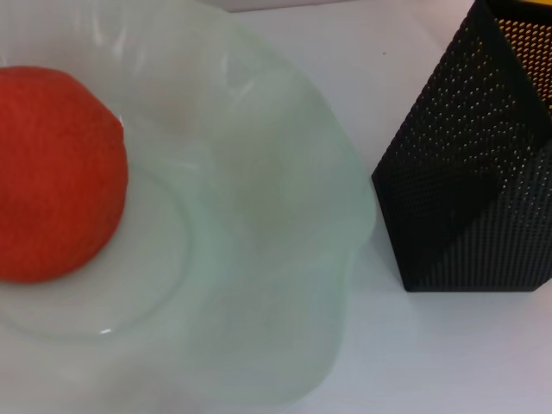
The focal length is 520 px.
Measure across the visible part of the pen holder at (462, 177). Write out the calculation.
True size ≈ 12.2 cm
Edges: (462, 22), (462, 291)
Apparent size = 291 - 22 = 269 px
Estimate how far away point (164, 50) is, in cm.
25.3
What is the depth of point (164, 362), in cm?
20.1
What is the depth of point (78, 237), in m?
0.198
